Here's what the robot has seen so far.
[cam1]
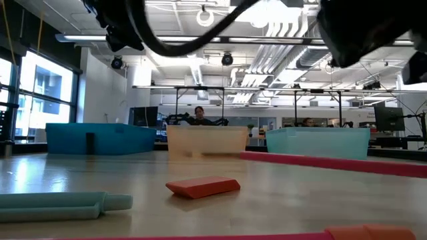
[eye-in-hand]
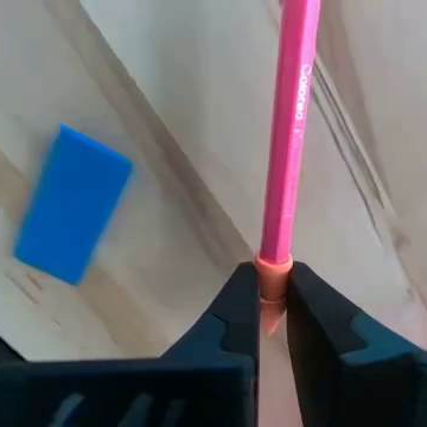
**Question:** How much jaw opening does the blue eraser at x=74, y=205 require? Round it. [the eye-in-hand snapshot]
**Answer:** Approximately 0.02 metres.

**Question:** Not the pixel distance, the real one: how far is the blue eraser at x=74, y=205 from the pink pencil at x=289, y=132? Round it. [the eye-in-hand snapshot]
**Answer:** Approximately 0.07 metres.

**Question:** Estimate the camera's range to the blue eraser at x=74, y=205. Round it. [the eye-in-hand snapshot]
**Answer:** Approximately 0.11 metres.

